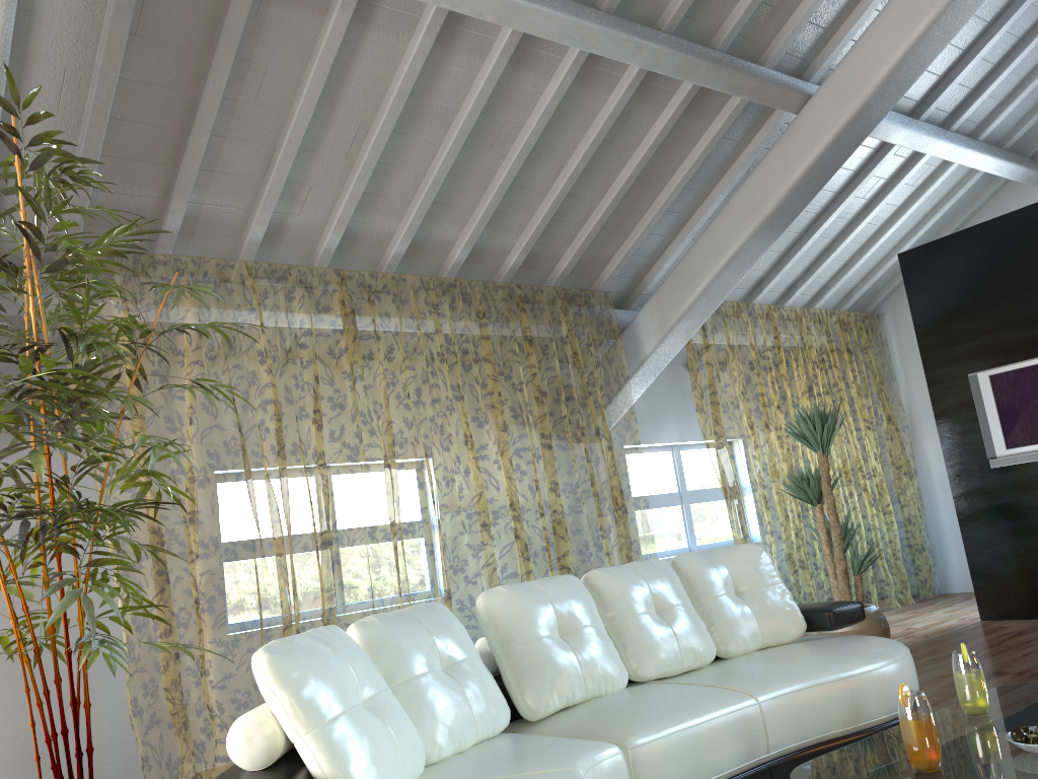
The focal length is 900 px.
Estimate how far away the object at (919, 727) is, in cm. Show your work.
Edge pixels: (905, 683), (927, 772)
Actual size ≈ 20.4 cm
Size in pixels = √((927 - 905)² + (772 - 683)²) = 92 px
Distance from the camera = focal length · actual size / size in pixels = 900 · 20.4 / 92 = 199.6 cm
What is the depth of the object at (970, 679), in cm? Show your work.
Edge pixels: (962, 642), (977, 716)
Actual size ≈ 19.9 cm
Size in pixels = √((977 - 962)² + (716 - 642)²) = 76 px
Distance from the camera = focal length · actual size / size in pixels = 900 · 19.9 / 76 = 235.7 cm
